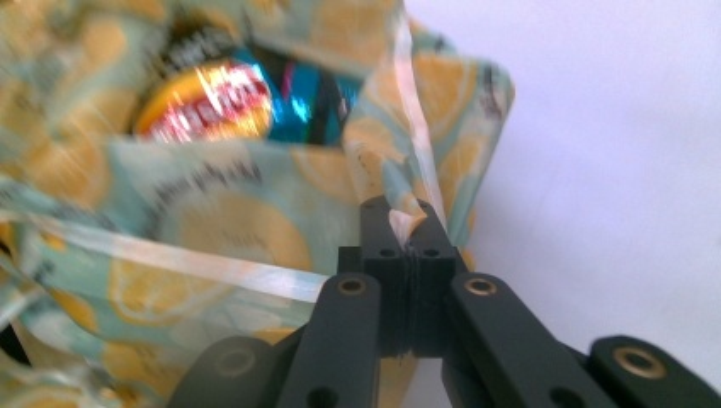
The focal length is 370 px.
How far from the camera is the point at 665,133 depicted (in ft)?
0.706

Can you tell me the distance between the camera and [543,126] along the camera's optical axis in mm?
230

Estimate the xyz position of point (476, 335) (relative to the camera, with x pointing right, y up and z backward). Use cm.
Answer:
(1.9, -2.1, -5.9)

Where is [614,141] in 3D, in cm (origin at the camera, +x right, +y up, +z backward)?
(15.0, 3.6, -21.6)

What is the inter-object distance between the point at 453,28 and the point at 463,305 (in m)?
0.322

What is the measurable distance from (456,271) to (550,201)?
13.9 cm

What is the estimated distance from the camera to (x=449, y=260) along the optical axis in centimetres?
7.7

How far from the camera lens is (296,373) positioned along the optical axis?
0.050 meters

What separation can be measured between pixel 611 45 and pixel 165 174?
32.0 cm

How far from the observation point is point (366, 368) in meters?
0.051

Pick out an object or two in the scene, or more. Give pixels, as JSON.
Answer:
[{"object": "cloth", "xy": [255, 221]}]

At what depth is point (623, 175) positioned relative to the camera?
199 mm

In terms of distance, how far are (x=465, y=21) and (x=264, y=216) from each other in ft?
0.945

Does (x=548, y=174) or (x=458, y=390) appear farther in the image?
(x=548, y=174)

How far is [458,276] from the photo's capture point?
0.073m

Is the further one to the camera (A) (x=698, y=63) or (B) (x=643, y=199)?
(A) (x=698, y=63)

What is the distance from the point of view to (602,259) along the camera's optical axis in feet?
0.557
